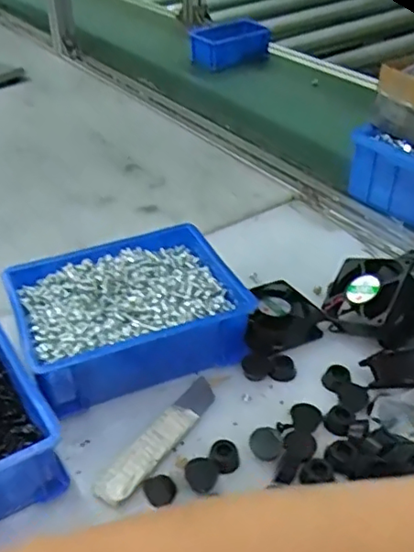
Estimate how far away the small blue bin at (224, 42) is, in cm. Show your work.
Edge pixels: (190, 52), (270, 37)
Real size ≈ 16.0 cm
Apparent size = √((270 − 190)² + (52 − 37)²) = 81 px
Focal length ≈ 590 px
Depth = focal length × real size / apparent size = 590 × 16.0 / 81 = 116.5 cm
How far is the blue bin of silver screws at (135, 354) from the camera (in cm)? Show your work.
Edge pixels: (25, 360), (249, 291)
Real size ≈ 21.6 cm
Apparent size = √((249 − 25)² + (360 − 291)²) = 234 px
Depth = focal length × real size / apparent size = 590 × 21.6 / 234 = 54.5 cm
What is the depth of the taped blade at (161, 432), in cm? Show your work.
Edge pixels: (210, 386), (101, 500)
Real size ≈ 12.4 cm
Apparent size = √((210 − 101)² + (500 − 386)²) = 158 px
Depth = focal length × real size / apparent size = 590 × 12.4 / 158 = 46.3 cm
